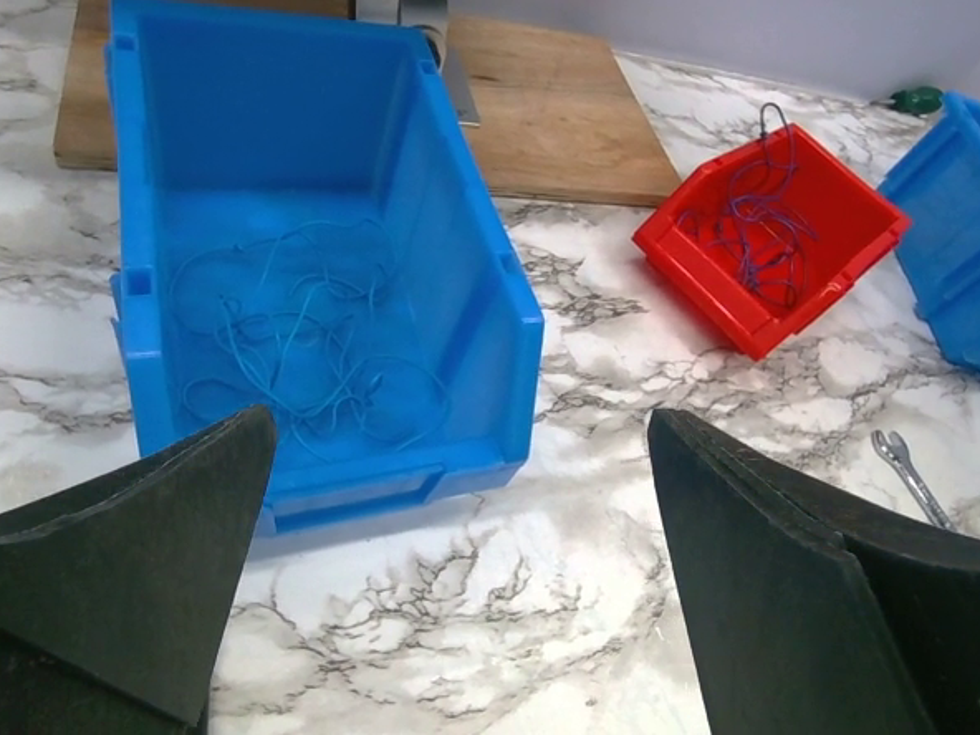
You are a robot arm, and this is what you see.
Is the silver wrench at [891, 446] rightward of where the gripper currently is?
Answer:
Yep.
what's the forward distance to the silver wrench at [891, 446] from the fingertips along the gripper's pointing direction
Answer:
14.9 cm.
